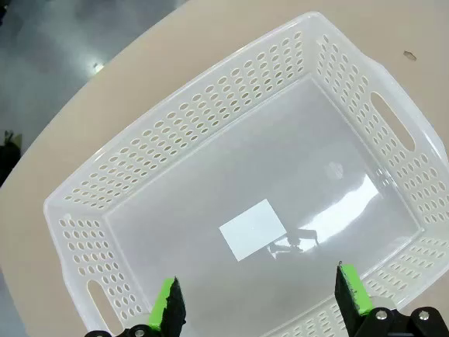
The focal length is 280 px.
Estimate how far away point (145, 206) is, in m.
0.255
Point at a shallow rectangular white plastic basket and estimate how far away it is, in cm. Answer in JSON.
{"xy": [195, 96], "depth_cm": 20.5}
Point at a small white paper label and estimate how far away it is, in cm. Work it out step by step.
Position in the image: (250, 228)
Edges: (228, 245), (277, 215)
Apparent size = sqrt((277 - 228)^2 + (245 - 215)^2) = 57 px
Physical size: about 5.0 cm
Distance = focal length * physical size / apparent size = 280 * 5.0 / 57 = 24.6 cm
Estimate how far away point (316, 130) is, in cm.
25.0
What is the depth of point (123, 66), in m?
0.276
